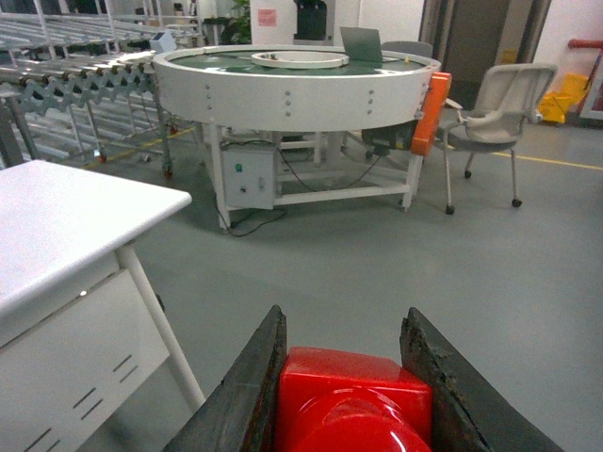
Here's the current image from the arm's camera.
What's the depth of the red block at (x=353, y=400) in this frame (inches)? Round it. 3 inches
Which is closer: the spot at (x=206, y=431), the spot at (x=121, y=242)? the spot at (x=206, y=431)
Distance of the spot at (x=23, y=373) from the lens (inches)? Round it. 26 inches
